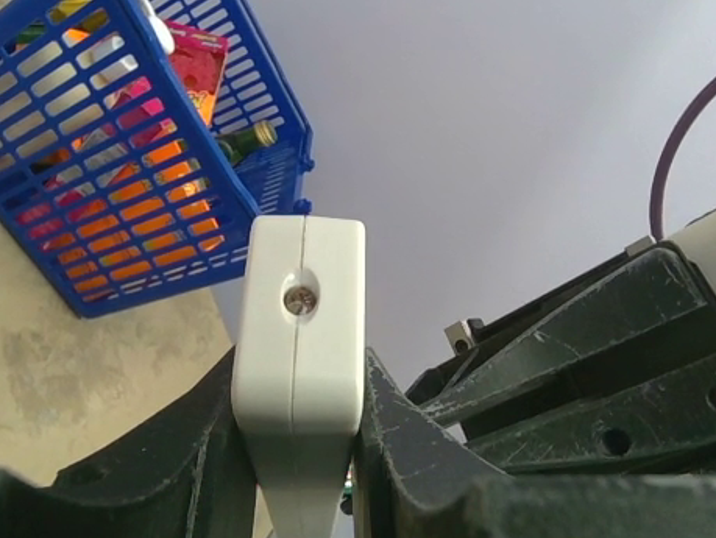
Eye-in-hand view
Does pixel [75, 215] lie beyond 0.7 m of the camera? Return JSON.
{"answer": false}
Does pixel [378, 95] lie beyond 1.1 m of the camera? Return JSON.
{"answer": false}
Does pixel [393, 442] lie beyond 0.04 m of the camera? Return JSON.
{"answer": true}
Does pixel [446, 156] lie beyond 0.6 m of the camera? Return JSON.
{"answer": true}
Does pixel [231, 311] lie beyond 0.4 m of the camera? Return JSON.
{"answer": true}
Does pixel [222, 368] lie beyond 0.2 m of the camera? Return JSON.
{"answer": false}
